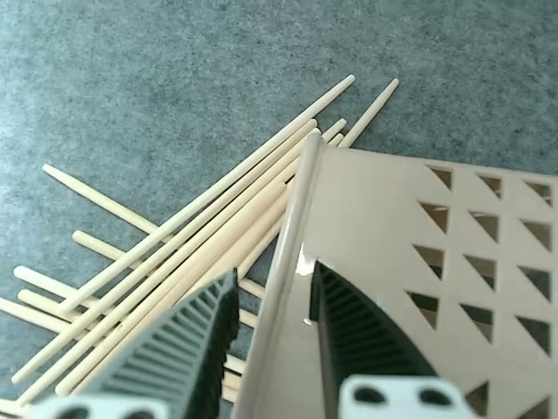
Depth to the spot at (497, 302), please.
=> about 128 mm
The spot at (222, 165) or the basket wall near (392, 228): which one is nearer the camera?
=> the basket wall near (392, 228)
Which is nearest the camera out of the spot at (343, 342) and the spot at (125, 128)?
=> the spot at (343, 342)
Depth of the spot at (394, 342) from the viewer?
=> about 91 mm
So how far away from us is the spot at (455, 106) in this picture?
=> about 210 mm
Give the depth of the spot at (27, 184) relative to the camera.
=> about 180 mm
